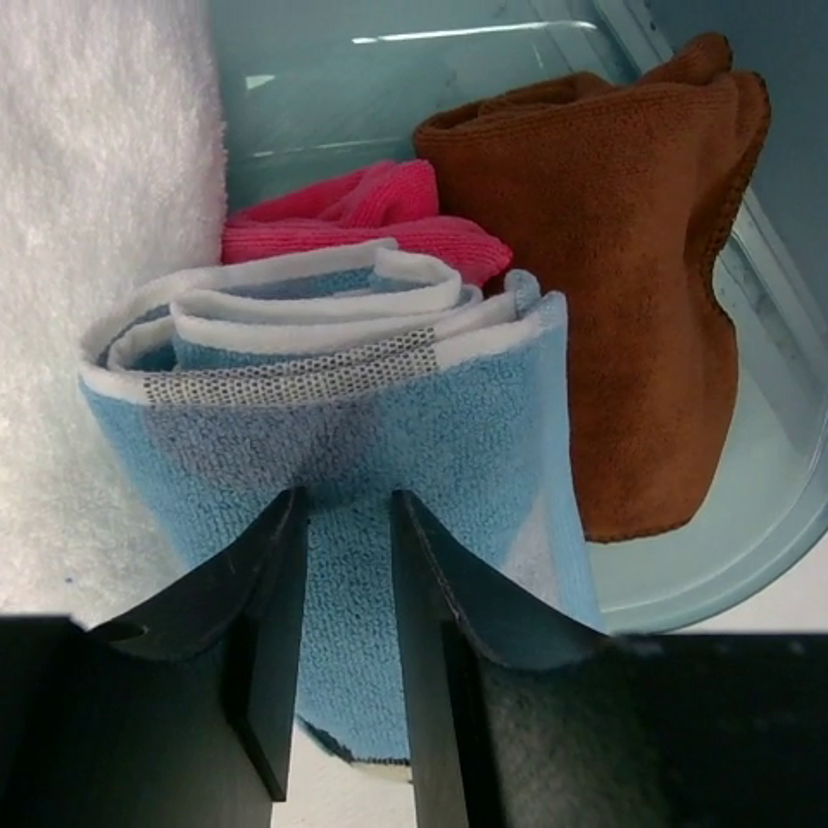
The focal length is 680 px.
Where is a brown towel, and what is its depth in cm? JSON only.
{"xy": [609, 185], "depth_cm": 18.4}
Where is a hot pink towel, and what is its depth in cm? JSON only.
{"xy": [383, 199], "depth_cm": 19.6}
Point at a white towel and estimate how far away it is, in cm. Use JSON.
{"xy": [4, 163], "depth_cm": 15.2}
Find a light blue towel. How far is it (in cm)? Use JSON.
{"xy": [345, 371], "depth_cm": 12.6}
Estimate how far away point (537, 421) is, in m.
0.149
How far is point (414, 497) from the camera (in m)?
0.136
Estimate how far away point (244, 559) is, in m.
0.101
